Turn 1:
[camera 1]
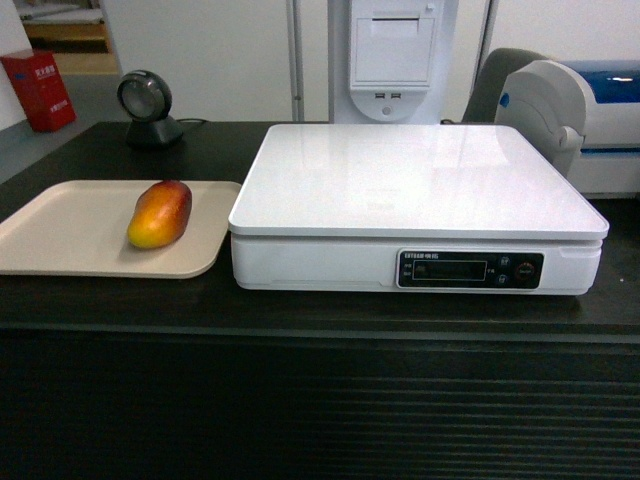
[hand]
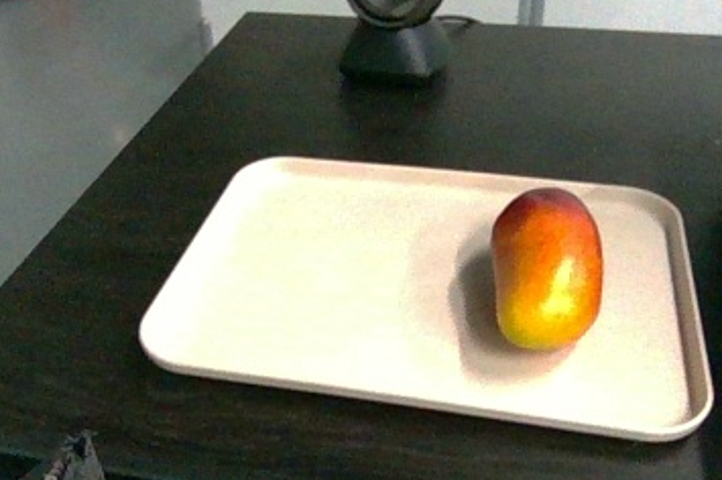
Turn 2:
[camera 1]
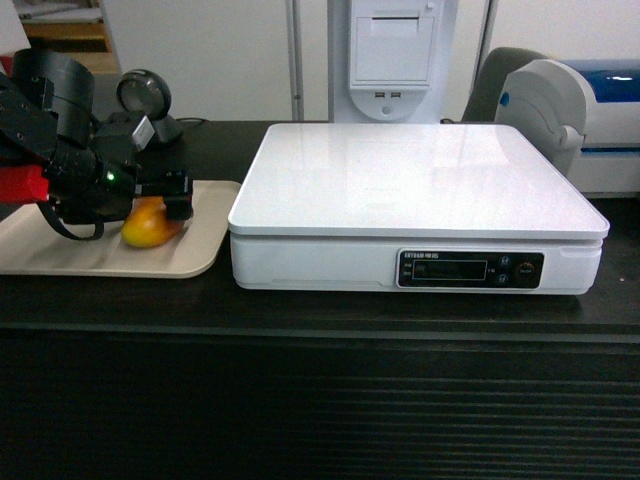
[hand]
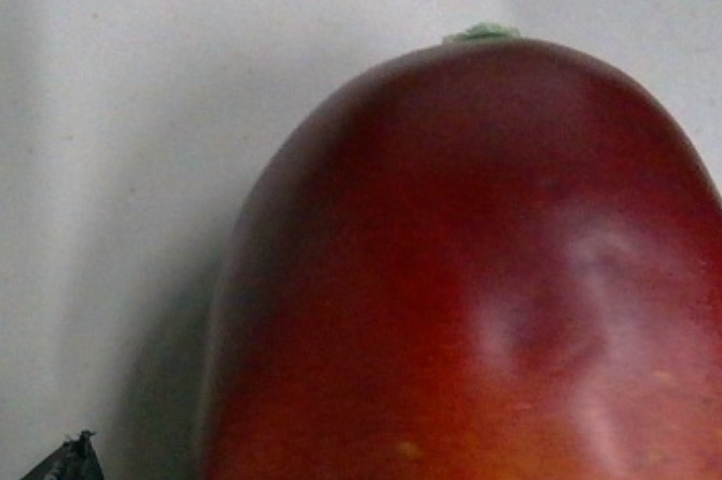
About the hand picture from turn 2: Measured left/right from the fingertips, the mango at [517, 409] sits 4 mm to the right.
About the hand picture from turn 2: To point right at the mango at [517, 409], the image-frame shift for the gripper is up.
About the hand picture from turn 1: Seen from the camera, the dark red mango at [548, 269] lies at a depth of 423 mm.
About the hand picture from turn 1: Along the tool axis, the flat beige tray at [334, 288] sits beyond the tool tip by 346 mm.
